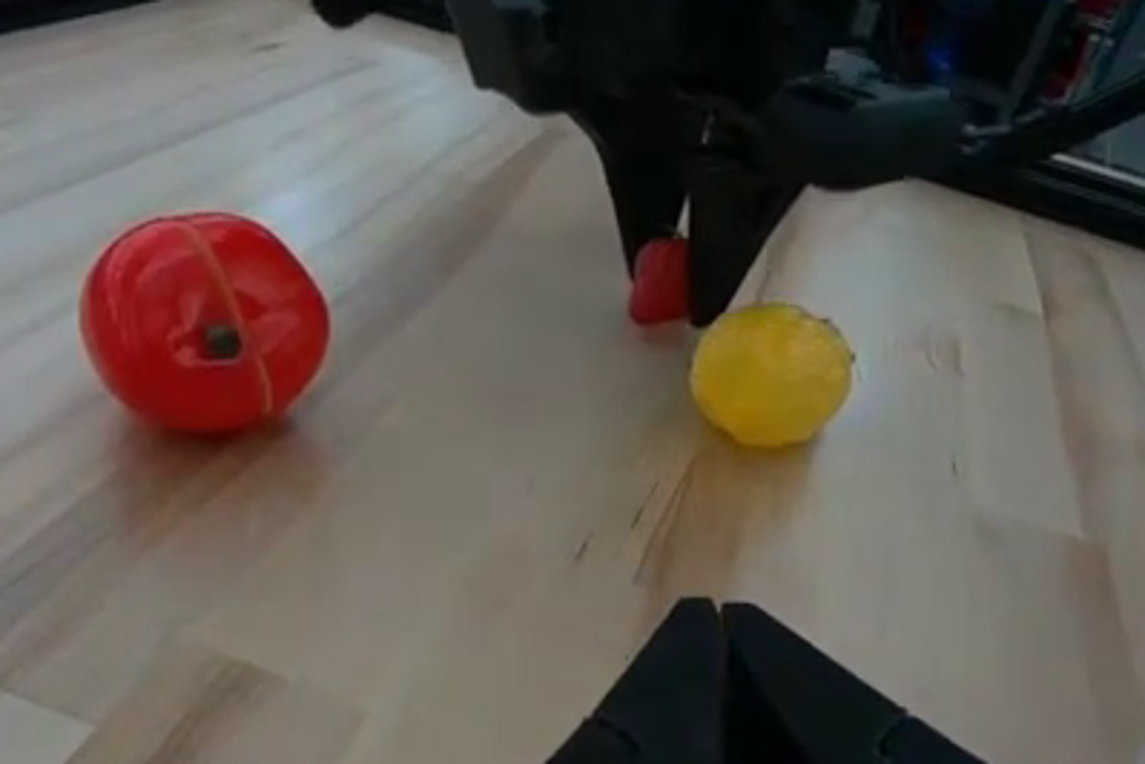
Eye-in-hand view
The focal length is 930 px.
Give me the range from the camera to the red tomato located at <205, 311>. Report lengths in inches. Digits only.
9.0
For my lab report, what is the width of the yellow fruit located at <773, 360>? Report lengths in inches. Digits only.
2.0
